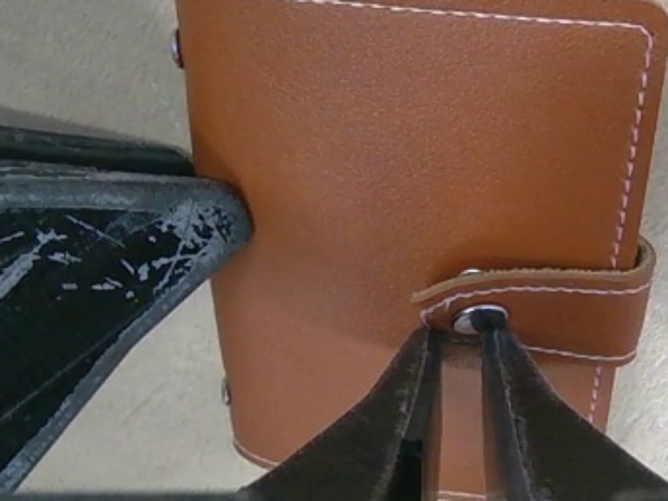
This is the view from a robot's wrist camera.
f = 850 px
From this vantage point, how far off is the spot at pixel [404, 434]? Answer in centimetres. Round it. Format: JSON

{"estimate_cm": 10}

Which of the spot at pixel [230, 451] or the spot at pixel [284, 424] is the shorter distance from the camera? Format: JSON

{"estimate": "spot at pixel [284, 424]"}

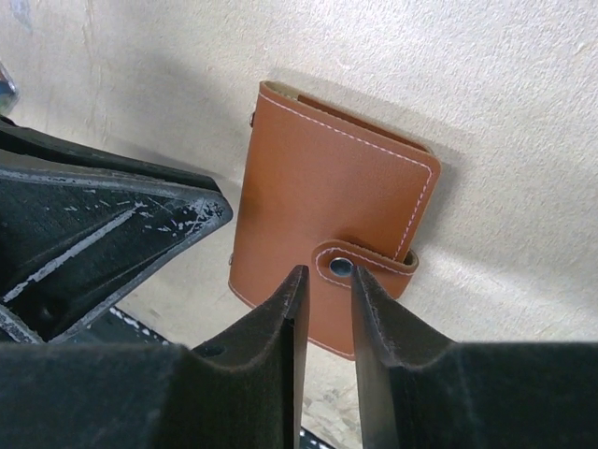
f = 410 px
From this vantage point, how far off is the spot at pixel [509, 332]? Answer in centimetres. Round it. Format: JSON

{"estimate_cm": 16}

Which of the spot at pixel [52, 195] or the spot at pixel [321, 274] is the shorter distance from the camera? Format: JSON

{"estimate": "spot at pixel [52, 195]"}

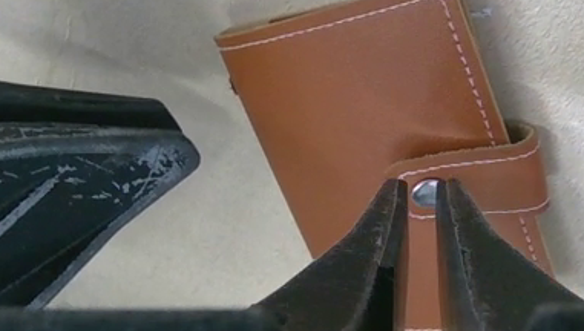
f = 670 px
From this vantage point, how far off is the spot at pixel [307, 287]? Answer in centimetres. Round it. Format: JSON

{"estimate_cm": 9}

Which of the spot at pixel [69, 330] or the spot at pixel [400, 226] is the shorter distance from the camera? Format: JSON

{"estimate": "spot at pixel [69, 330]"}

